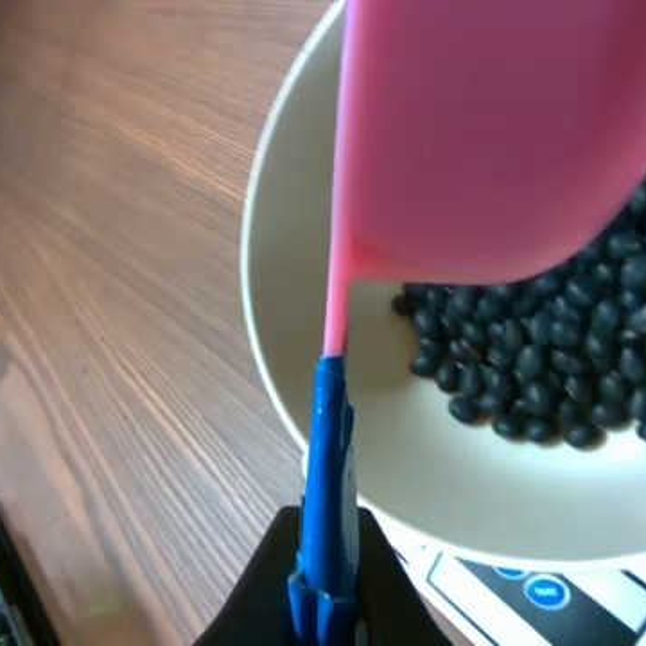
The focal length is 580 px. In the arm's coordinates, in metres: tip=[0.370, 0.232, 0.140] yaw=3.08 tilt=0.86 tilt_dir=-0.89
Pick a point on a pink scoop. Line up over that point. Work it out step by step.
Pink scoop: pixel (510, 99)
Where the gripper would land: (493, 494)
Gap right in the image ≈ 0.036 m
Gap up in the image ≈ 0.060 m
Image right, in the arm's axes = (cos(yaw), sin(yaw)) = (cos(3.08), sin(3.08)) = (-0.998, 0.062)
Image up, in the arm's axes = (-sin(yaw), cos(yaw)) = (-0.062, -0.998)
Move = gap right × image right + gap up × image up = 0.036 × (-0.998, 0.062) + 0.060 × (-0.062, -0.998) = (-0.040, -0.058) m
Goal = tip + move = (0.370, 0.232) + (-0.040, -0.058) = (0.330, 0.174) m
Distance to move = √((-0.040)² + (-0.058)²) = 0.070 m
Lined up before the move (within 0.02 m)? 0.070 ≥ 0.02, so no
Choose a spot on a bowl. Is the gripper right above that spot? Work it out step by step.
Bowl: pixel (546, 508)
Where the gripper would land: (493, 494)
Gap right in the image ≈ 0.013 m
Gap up in the image ≈ -0.003 m
Image right, in the arm's axes = (cos(yaw), sin(yaw)) = (cos(3.08), sin(3.08)) = (-0.998, 0.062)
Image up, in the arm's axes = (-sin(yaw), cos(yaw)) = (-0.062, -0.998)
Move = gap right × image right + gap up × image up = 0.013 × (-0.998, 0.062) + (-0.003) × (-0.062, -0.998) = (-0.013, 0.004) m
Goal = tip + move = (0.370, 0.232) + (-0.013, 0.004) = (0.357, 0.236) m
Distance to move = √((-0.013)² + 0.004²) = 0.014 m
Lined up (within 0.02 m)? 0.014 < 0.02, so yes
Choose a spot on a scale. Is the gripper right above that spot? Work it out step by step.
Scale: pixel (506, 607)
Where the gripper would land: (493, 494)
Gap right in the image ≈ -0.023 m (measured parallel to the ground, though from here the point appears right of the landing spot)
Gap up in the image ≈ -0.048 m
Image right, in the arm's axes = (cos(yaw), sin(yaw)) = (cos(3.08), sin(3.08)) = (-0.998, 0.062)
Image up, in the arm's axes = (-sin(yaw), cos(yaw)) = (-0.062, -0.998)
Move = gap right × image right + gap up × image up = -0.023 × (-0.998, 0.062) + (-0.048) × (-0.062, -0.998) = (0.026, 0.046) m
Goal = tip + move = (0.370, 0.232) + (0.026, 0.046) = (0.396, 0.278) m
Distance to move = √(0.026² + 0.046²) = 0.053 m
Lined up (within 0.02 m)? 0.053 ≥ 0.02, so no
